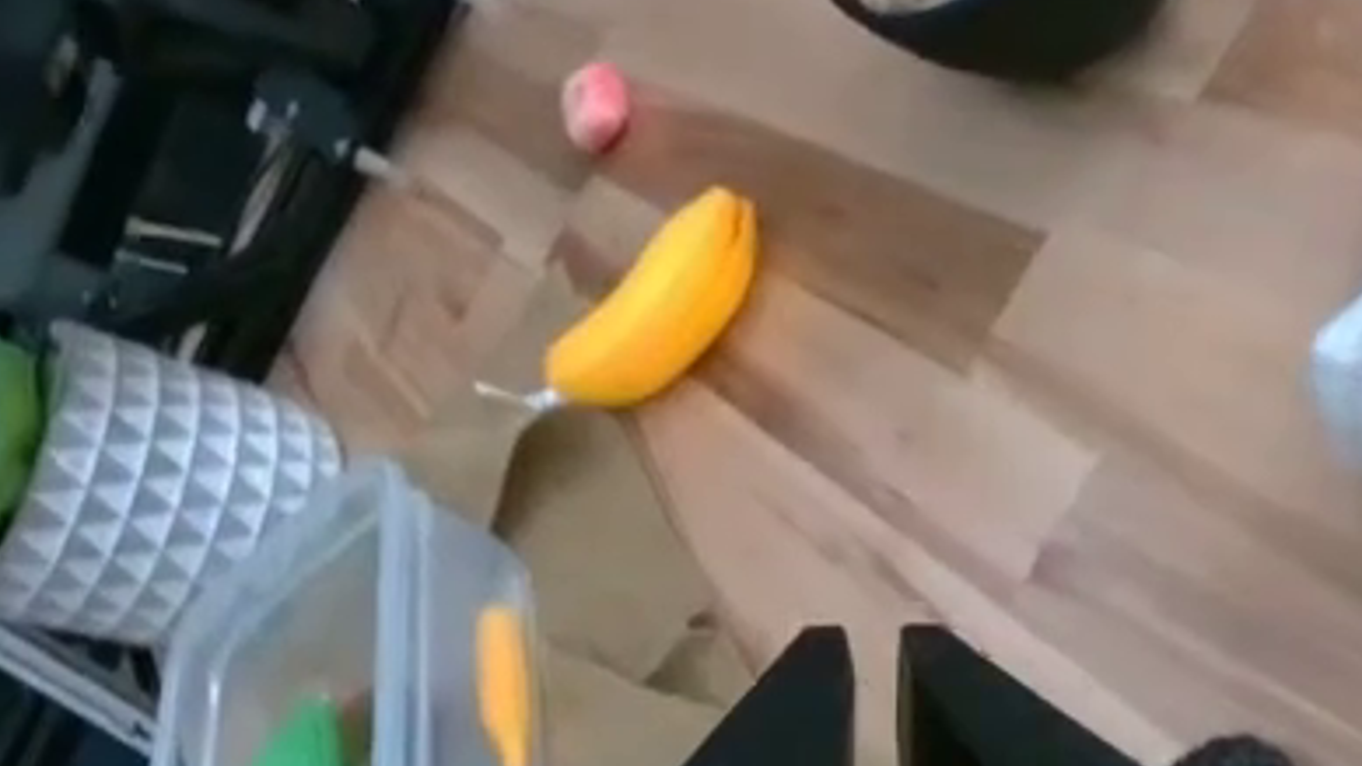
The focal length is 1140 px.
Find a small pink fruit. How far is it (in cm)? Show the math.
Pixel: (596, 96)
Endpoints: (595, 64), (595, 152)
Size in pixels = 152 - 64 = 88 px
Physical size ≈ 3.5 cm
Depth = focal length · physical size / size in pixels = 1140 · 3.5 / 88 = 45.3 cm
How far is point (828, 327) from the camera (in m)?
0.35
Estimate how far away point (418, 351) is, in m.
0.53
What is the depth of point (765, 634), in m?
0.33
